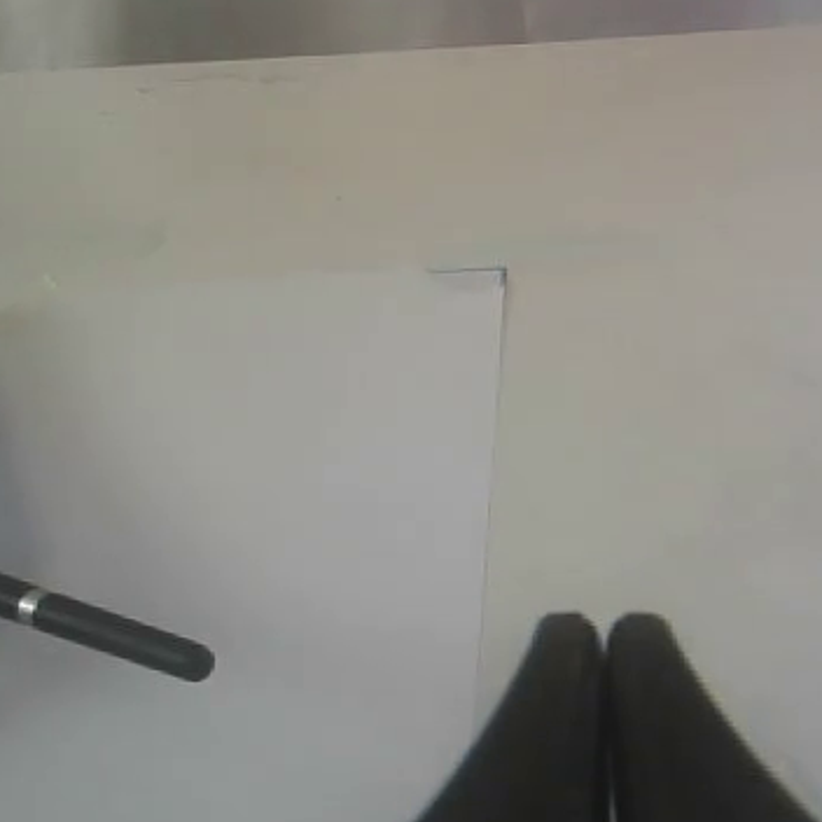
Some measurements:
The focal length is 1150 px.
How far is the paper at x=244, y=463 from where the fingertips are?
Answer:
30.0 cm
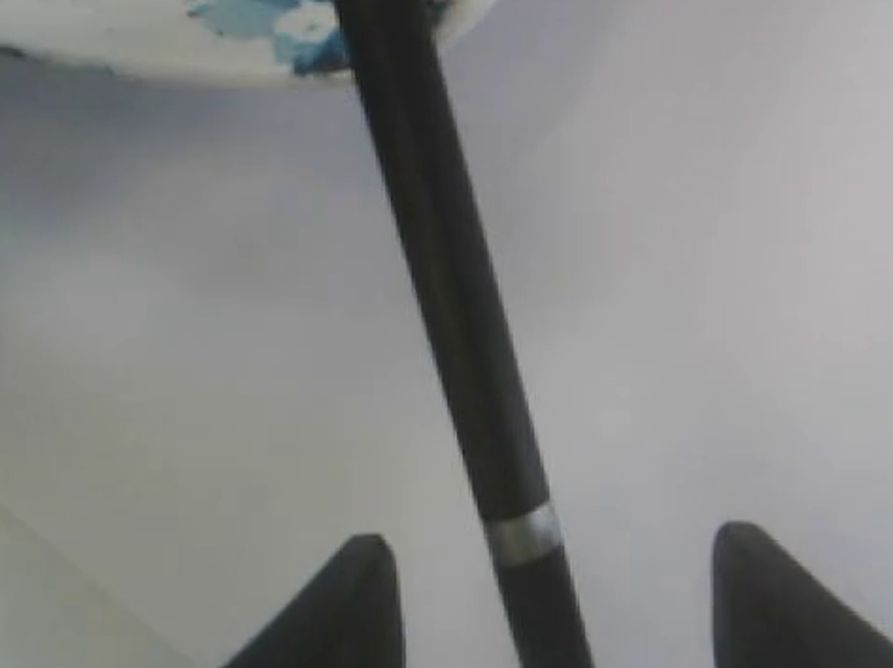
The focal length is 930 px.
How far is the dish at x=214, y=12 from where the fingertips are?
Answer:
9.3 cm
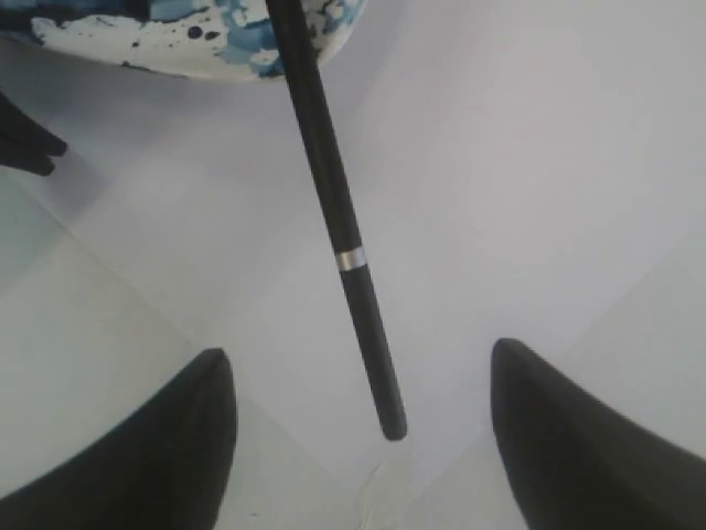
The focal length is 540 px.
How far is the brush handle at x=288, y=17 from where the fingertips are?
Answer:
11.5 cm
